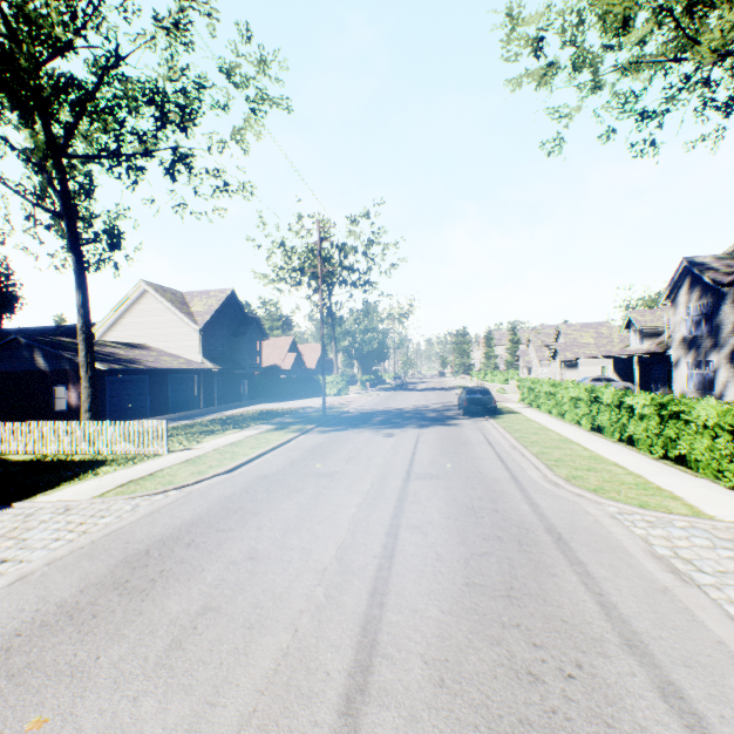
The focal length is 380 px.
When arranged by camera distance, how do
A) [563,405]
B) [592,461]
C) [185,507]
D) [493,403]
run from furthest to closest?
[493,403], [563,405], [592,461], [185,507]

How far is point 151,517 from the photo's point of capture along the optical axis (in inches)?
300

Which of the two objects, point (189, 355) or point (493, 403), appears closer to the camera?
point (493, 403)

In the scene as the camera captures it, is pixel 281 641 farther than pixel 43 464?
No

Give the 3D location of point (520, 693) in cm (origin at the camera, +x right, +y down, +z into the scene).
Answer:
(134, 285, 328)

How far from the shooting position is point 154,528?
709 centimetres

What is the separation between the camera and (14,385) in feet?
76.1

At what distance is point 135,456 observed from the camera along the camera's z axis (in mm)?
13502

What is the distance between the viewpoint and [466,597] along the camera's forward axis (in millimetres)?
4659

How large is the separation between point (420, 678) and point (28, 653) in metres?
4.08

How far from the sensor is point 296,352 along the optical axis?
54.7 meters

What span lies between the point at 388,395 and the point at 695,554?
34.7 m

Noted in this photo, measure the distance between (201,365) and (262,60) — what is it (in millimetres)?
21536

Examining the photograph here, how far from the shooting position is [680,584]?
4.77 meters

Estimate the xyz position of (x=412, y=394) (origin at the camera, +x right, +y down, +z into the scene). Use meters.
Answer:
(4.93, 3.03, 40.85)

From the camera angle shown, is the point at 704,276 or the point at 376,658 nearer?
the point at 376,658

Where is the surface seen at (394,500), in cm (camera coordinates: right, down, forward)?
(60, 291, 820)

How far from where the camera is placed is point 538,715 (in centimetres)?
307

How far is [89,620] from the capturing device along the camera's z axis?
14.6 ft

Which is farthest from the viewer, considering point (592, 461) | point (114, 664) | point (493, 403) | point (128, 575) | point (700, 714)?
point (493, 403)

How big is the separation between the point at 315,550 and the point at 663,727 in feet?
14.4

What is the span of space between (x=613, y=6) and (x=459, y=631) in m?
21.0

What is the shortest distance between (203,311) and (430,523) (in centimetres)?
3240
